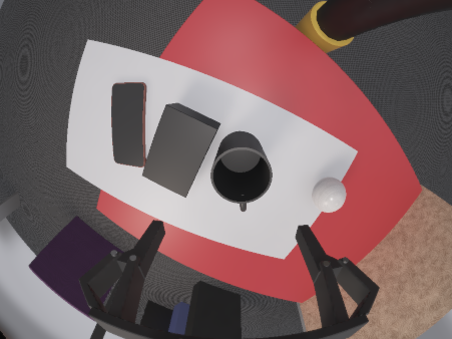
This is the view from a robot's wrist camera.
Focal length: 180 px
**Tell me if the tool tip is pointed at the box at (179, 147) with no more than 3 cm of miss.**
No

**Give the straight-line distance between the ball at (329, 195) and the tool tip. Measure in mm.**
216 mm

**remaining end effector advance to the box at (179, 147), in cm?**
13.7 cm

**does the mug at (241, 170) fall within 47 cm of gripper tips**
Yes

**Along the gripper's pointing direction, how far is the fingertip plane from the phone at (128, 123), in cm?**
18.7 cm

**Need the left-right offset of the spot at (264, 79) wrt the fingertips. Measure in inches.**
2.0 in to the right

